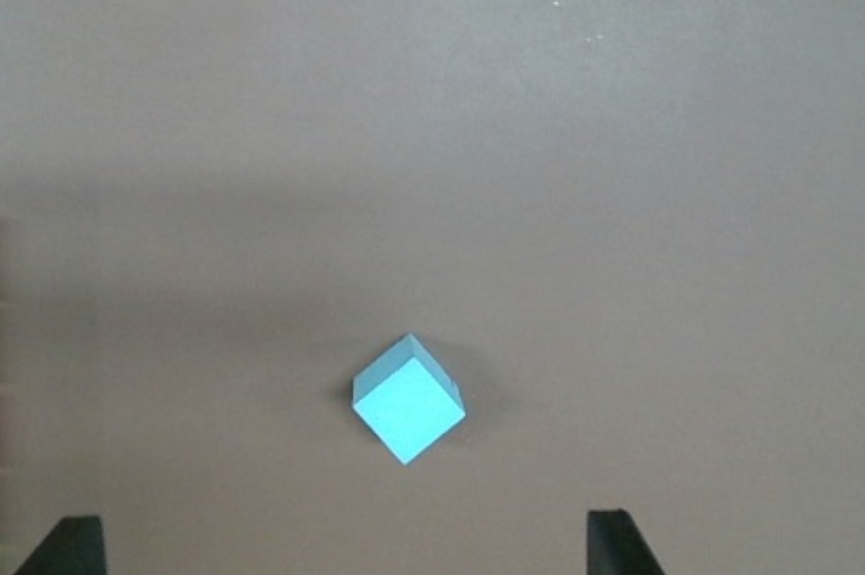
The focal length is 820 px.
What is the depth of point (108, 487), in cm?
65.4
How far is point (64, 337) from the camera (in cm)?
63.4
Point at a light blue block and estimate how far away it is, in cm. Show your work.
Position in the image: (405, 396)
Edge pixels: (376, 362), (439, 436)
Apparent size = √((439 − 376)² + (436 − 362)²) = 97 px
Actual size ≈ 7.2 cm
Depth = focal length × actual size ÷ apparent size = 820 × 7.2 ÷ 97 = 60.9 cm
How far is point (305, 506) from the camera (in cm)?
65.9
